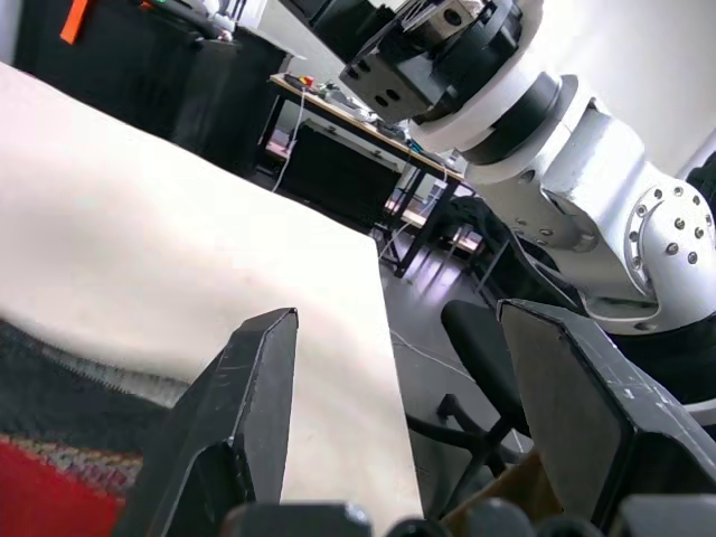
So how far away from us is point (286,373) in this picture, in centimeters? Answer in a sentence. It's about 9.1 centimetres away.
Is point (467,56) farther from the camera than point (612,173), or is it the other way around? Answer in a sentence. It's point (612,173).
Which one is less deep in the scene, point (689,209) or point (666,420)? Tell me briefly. Point (666,420).
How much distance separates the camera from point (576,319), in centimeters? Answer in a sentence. Its depth is about 8.3 centimetres.
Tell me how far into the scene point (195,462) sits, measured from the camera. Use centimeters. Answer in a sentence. I'd say 6.0 centimetres.
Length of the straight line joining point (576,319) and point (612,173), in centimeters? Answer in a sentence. That's roughly 11.7 centimetres.
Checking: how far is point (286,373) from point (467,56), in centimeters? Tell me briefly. Straight line: 12.2 centimetres.
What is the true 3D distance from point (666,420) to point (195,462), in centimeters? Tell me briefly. Roughly 6.7 centimetres in a straight line.
